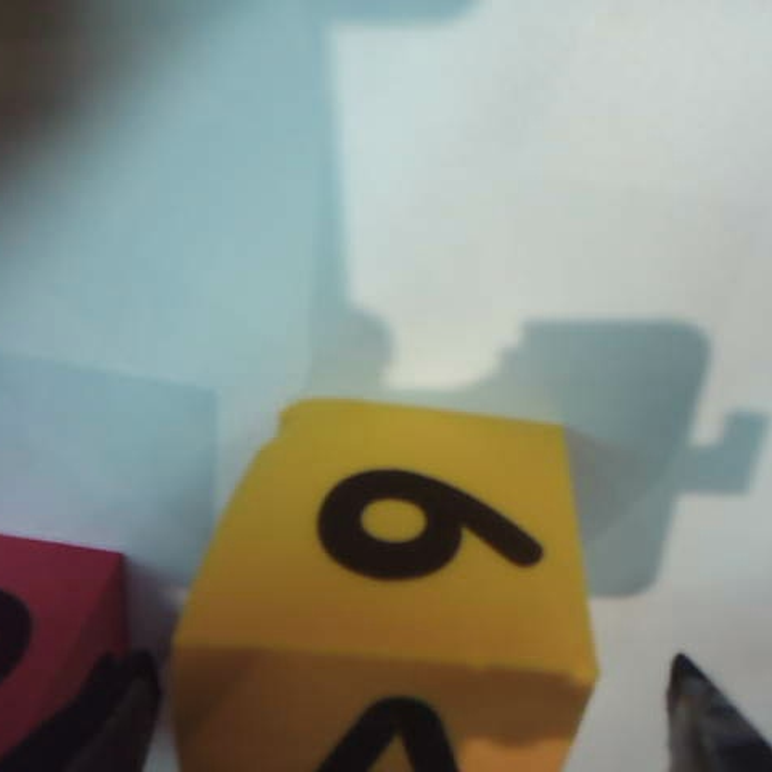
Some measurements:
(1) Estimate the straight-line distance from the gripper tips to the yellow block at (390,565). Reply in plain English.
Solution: Straight-line range from the fingertips to the yellow block at (390,565): 1.6 cm.
